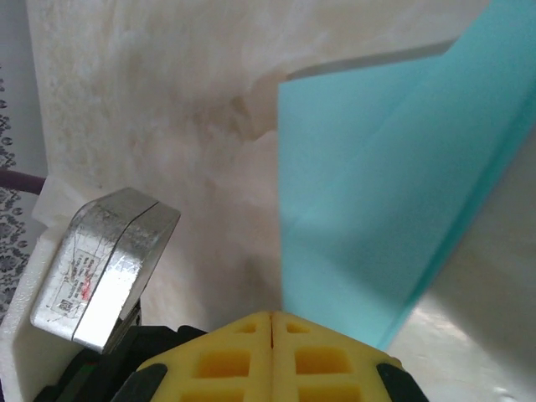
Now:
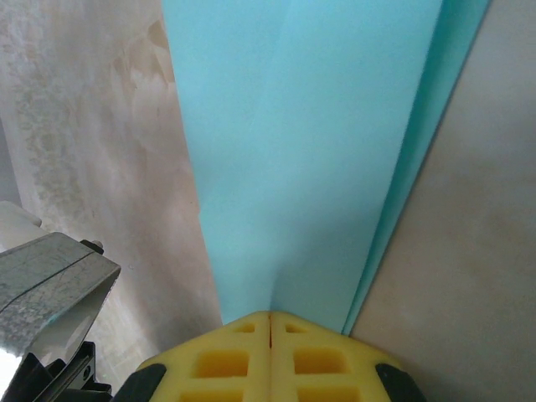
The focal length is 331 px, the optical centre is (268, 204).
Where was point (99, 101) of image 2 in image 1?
[171, 141]
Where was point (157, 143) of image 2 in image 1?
[226, 180]
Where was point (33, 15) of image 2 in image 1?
[110, 63]
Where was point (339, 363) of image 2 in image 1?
on the gripper
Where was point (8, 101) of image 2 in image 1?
[58, 123]
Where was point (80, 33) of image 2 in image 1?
[161, 87]
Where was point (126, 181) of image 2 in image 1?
[190, 205]
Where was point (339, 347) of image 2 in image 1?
on the gripper
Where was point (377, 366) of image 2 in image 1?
on the gripper
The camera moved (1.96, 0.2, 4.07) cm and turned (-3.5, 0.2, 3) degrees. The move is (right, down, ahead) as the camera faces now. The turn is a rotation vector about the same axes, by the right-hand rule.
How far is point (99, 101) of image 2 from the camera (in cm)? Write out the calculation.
In image 1: (171, 141)
Lens distortion: small
With the camera's turn undone = (171, 141) rotated by (3.5, -0.2, -3) degrees = (165, 125)
Parallax in x = 165 − 99 = 66 px
Pixels from centre = 165 − 268 = -103 px
Depth = (focal length × move right − pixels from centre × move ahead) / parallax = (331 × 1.96 − (-103) × 4.07) / 66 = (648.76 − (-419.21)) / 66 = 1067.97 / 66 = 16.2 cm
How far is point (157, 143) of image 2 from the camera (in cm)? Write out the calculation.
In image 1: (226, 180)
Lens distortion: small
With the camera's turn undone = (226, 180) rotated by (3.5, -0.2, -3) degrees = (223, 162)
Parallax in x = 223 − 157 = 66 px
Pixels from centre = 223 − 268 = -45 px
Depth = (focal length × move right − pixels from centre × move ahead) / parallax = (331 × 1.96 − (-45) × 4.07) / 66 = (648.76 − (-183.15)) / 66 = 831.91 / 66 = 12.6 cm
